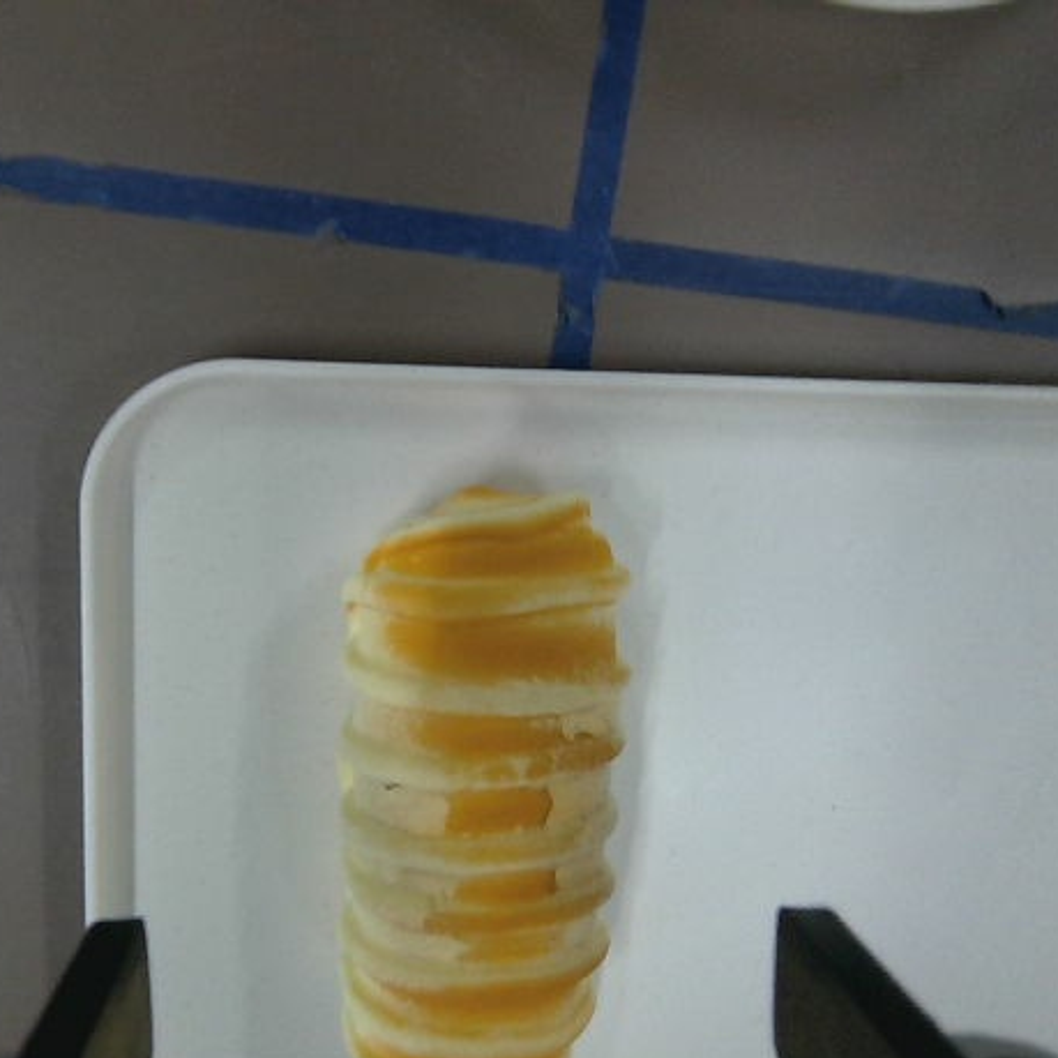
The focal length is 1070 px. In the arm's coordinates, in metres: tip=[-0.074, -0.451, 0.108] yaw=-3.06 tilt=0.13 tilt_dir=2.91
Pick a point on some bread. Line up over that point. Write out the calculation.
Bread: at (485, 787)
Spot straight below the gripper: (391, 775)
Error right in the picture ~ 0.019 m
Error up in the picture ~ -0.002 m
Picture right, in the arm's axes = (cos(yaw), sin(yaw)) = (cos(-3.06), sin(-3.06)) = (-0.997, -0.082)
Picture up, in the arm's axes = (-sin(yaw), cos(yaw)) = (0.082, -0.997)
Move = error right * picture right + error up * picture up = 0.019 * (-0.997, -0.082) + (-0.002) * (0.082, -0.997) = (-0.019, 0.000) m
New position = tip + move = (-0.074, -0.451) + (-0.019, 0.000) = (-0.093, -0.451) m
Length of the move = sqrt((-0.019)**2 + 0.000**2) = 0.019 m
Lined up before the move (within 0.02 m)? 0.019 < 0.02, so yes
